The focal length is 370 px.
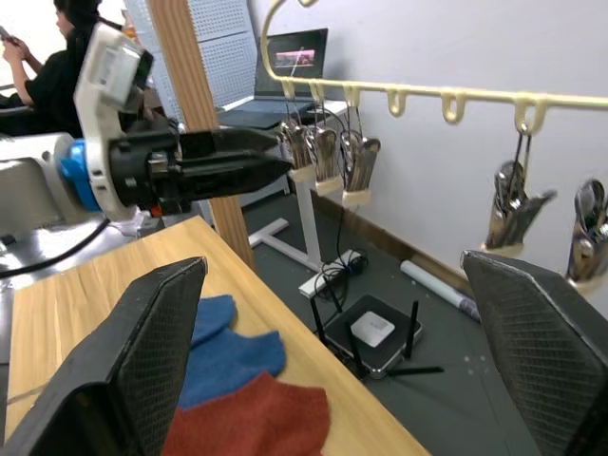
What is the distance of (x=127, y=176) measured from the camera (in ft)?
0.728

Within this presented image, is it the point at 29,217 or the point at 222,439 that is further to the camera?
the point at 222,439

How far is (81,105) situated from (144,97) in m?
0.035

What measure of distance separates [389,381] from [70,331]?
0.804m

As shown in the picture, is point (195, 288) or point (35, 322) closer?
point (195, 288)

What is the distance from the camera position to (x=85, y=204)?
0.232 metres

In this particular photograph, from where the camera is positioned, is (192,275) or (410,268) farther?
(410,268)

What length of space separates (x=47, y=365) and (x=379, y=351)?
0.817 meters

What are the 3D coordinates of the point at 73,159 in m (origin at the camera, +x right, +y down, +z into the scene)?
(-0.138, -0.040, 0.220)

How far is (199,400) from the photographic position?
0.334 m

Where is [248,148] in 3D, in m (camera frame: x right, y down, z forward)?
(-0.037, -0.051, 0.246)

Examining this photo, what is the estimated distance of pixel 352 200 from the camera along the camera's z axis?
26.2 centimetres

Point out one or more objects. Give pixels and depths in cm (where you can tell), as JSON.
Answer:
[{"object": "black router", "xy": [373, 333], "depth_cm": 107.8}, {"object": "seated person", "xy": [56, 56]}]

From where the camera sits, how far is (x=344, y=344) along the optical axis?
3.481 feet

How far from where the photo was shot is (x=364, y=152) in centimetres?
24.2

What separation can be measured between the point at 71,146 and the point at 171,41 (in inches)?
11.95

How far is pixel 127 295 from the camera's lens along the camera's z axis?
0.075 metres

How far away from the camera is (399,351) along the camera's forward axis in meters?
1.016
